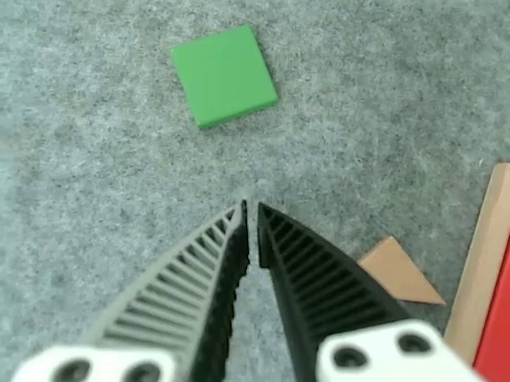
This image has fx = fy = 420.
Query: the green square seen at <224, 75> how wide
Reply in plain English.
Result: A grasp on the green square seen at <224, 75> requires a jaw opening of about 4 centimetres.
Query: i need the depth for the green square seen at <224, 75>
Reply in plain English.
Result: Looking through the camera, the green square seen at <224, 75> is about 17 centimetres away.
